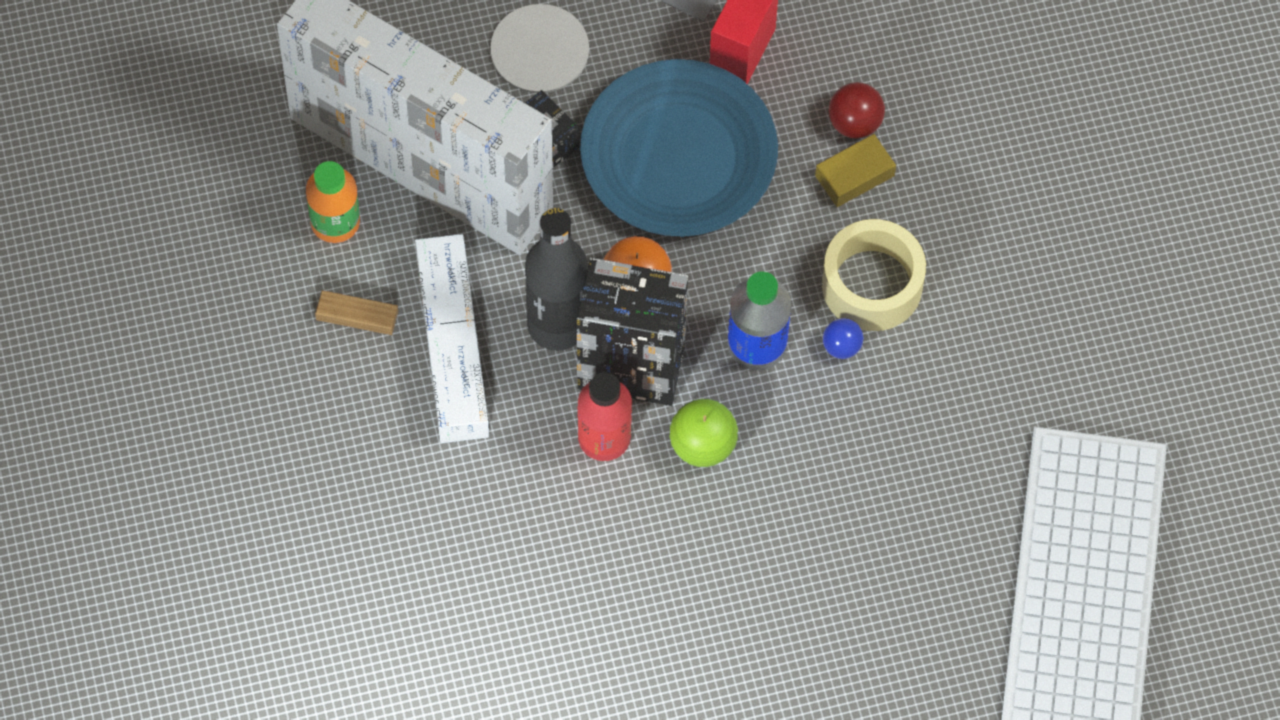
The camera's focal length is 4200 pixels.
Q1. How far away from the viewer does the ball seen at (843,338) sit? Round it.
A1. 13 ft

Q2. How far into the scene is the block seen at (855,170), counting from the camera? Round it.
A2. 14 ft

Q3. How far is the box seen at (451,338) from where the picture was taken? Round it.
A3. 13 ft

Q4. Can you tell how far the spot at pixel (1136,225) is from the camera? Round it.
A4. 14 ft

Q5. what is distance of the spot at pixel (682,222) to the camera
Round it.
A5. 14 ft

